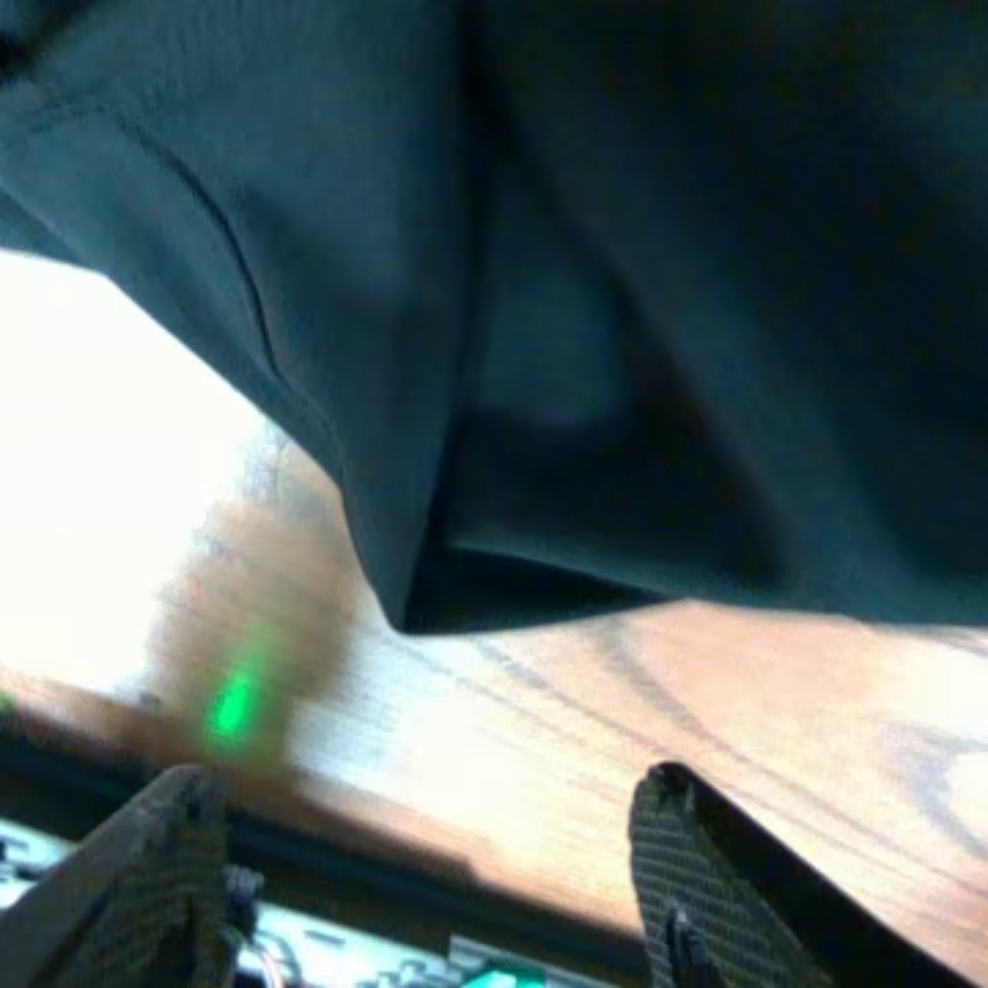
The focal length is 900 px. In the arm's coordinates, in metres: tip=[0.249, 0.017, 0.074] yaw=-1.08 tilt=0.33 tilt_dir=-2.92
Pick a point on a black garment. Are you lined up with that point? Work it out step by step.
Black garment: pixel (761, 303)
Spot straight below the gripper: (469, 370)
Gap right in the image ≈ 0.046 m
Gap up in the image ≈ 0.015 m
Image right, in the arm's axes = (cos(yaw), sin(yaw)) = (cos(-1.08), sin(-1.08)) = (0.471, -0.882)
Image up, in the arm's axes = (-sin(yaw), cos(yaw)) = (0.882, 0.471)
Move = gap right × image right + gap up × image up = 0.046 × (0.471, -0.882) + 0.015 × (0.882, 0.471) = (0.035, -0.034) m
New position = tip + move = (0.249, 0.017) + (0.035, -0.034) = (0.284, -0.017) m
Length of the move = √(0.035² + (-0.034)²) = 0.049 m
Lined up (within 0.02 m)? 0.049 ≥ 0.02, so no
